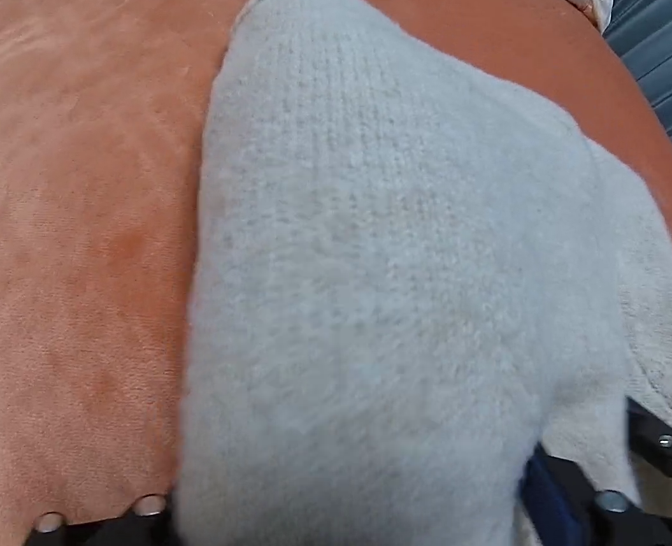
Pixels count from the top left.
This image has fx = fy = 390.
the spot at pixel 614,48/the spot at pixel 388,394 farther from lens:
The spot at pixel 614,48
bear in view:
No
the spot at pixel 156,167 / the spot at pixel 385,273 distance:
12 centimetres
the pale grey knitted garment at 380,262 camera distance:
8 centimetres
